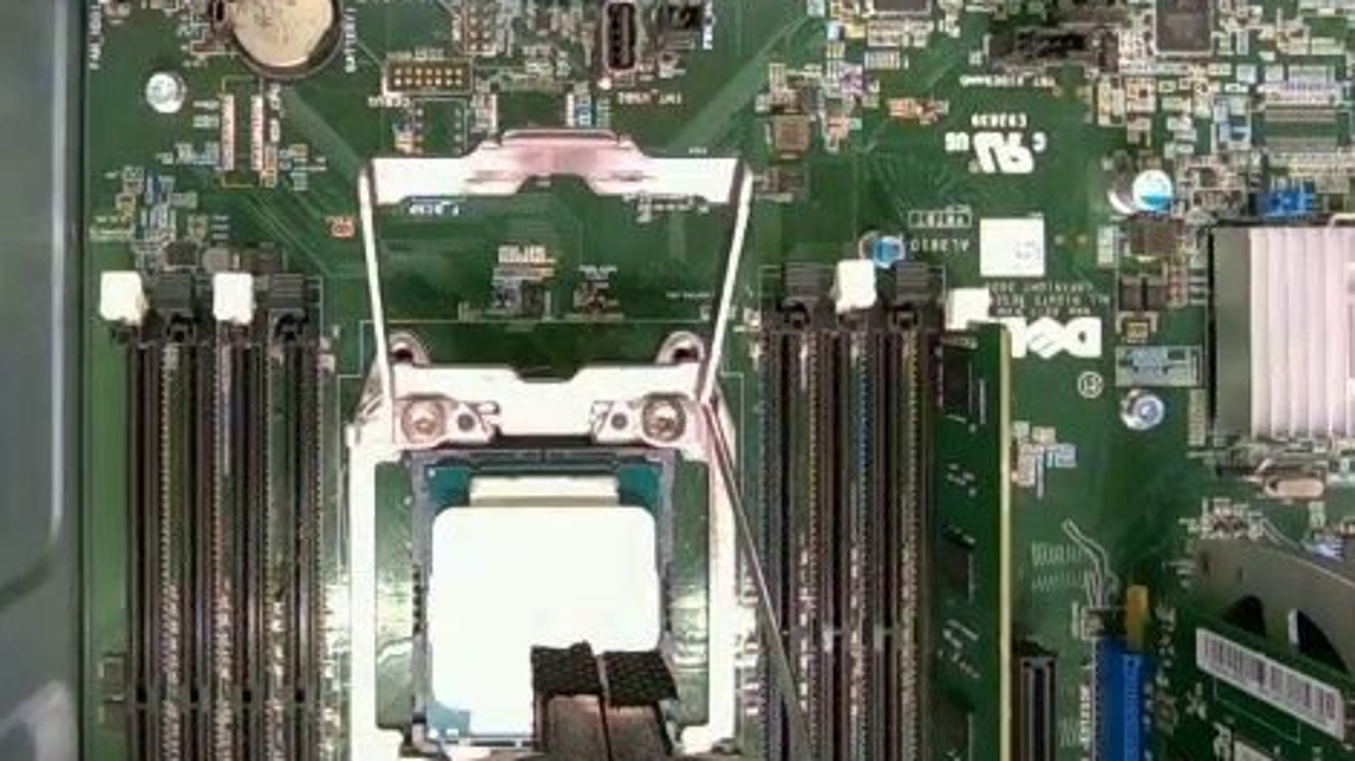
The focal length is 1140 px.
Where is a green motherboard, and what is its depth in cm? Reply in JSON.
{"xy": [903, 168], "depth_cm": 22.8}
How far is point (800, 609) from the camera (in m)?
0.224
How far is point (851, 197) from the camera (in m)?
0.228
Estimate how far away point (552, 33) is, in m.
0.227
